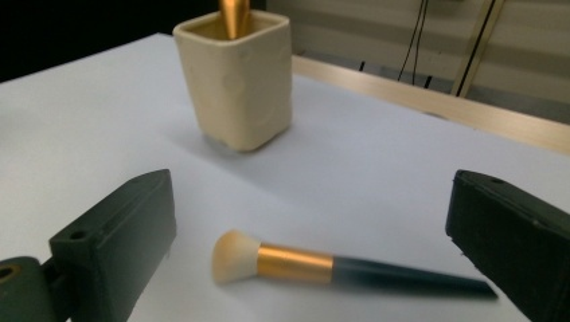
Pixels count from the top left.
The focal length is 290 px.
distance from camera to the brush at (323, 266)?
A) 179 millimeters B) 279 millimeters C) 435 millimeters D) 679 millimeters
A
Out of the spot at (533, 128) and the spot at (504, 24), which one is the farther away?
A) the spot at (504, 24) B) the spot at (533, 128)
A
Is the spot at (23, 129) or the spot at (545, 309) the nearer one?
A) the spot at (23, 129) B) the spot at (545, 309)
B
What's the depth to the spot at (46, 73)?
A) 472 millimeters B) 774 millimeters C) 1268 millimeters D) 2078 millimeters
A
